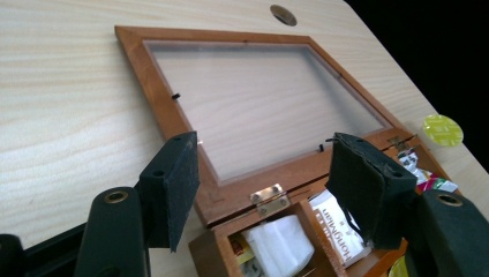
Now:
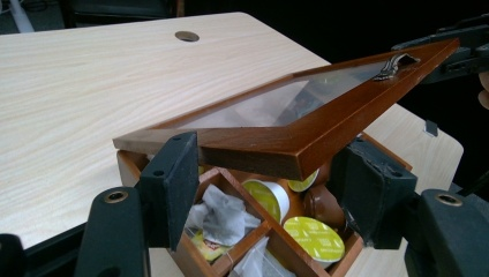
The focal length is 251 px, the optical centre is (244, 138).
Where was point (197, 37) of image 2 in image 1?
[294, 20]
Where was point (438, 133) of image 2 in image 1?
out of view
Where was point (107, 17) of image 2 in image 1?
out of view
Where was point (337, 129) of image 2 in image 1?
moved
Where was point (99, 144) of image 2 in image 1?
hidden
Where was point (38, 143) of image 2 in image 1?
[80, 139]
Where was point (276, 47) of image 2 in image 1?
[377, 64]
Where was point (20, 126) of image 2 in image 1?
[60, 100]
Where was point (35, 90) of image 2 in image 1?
[90, 43]
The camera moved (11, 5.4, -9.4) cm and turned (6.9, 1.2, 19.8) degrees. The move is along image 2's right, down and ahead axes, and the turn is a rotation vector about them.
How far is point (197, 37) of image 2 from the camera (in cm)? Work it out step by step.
Match in image 1: (294, 20)
Lens distortion: small
With the camera's turn undone = (294, 20) rotated by (-6.9, -1.2, -19.8) degrees = (251, 46)
Disparity in x = 251 − 197 = 54 px
Pixels from centre = 251 − 244 = 7 px
Depth = (focal length × move right − pixels from centre × move ahead) ÷ disparity = (251 × 11 − 7 × (-9.4)) ÷ 54 = (2761 − (-65.8)) ÷ 54 = 2826.8 ÷ 54 = 52.3 cm
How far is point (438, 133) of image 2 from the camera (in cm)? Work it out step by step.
Match in image 1: out of view, so can't triangulate
Depth by eye ≈ 46.7 cm
